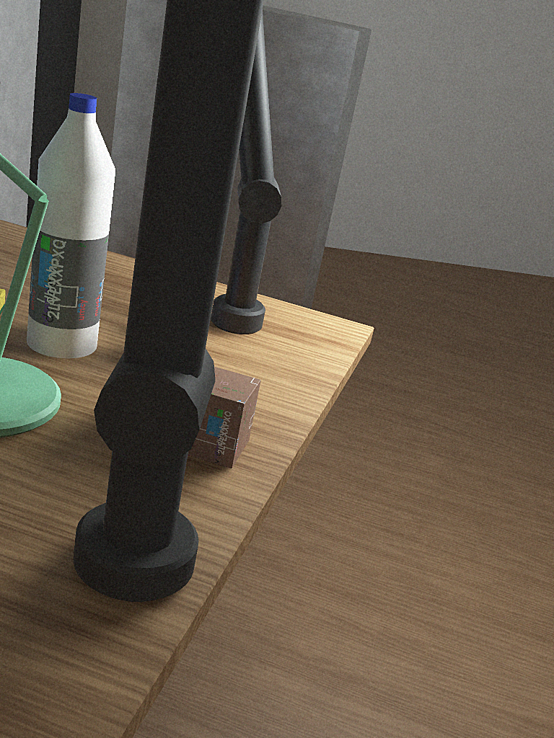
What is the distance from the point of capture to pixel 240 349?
1194mm

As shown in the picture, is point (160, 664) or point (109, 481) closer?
point (160, 664)

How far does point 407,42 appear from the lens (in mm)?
3482

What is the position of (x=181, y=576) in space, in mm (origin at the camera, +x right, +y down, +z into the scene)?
(-79, 172, 716)

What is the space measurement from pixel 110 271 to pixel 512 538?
1163 millimetres

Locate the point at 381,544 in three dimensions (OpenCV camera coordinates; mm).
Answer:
(227, 383, 1882)

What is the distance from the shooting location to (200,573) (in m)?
0.75

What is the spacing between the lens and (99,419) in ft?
2.10

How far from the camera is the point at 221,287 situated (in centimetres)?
139.8

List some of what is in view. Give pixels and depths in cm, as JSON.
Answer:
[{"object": "bottle", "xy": [71, 236], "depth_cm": 100.4}]

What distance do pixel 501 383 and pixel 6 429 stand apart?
2177 mm

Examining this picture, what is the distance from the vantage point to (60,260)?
1015 millimetres

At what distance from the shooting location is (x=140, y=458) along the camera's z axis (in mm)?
653

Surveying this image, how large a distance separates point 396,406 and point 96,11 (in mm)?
1939

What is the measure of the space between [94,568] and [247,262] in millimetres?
606

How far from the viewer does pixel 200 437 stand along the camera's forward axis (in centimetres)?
90.9

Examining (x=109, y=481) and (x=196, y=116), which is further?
(x=109, y=481)

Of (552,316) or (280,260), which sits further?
(552,316)
